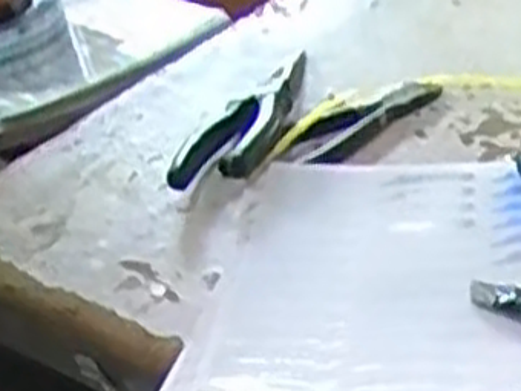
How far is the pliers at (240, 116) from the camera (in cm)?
65.1
